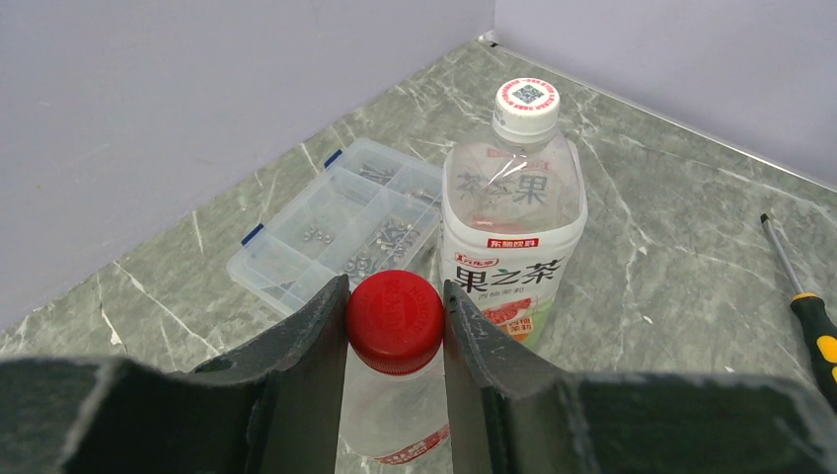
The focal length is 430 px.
- Which way in the image should the red cap near [396, 310] be dragged so it ends up nearer the white cap near [524, 122], right or left?
- Right
- If you rotated this photo by 180 degrees, would the red cap near [396, 310] be the lower of the two, compared with the white cap near [524, 122]?
- No
- If your eyes travel down the frame, which of the white cap near [524, 122] or the red cap near [396, 310] is the final one they meet?
- The red cap
- To move the view from the white cap near [524, 122] over to the red cap near [396, 310], should the frame pan left or right?
- Left
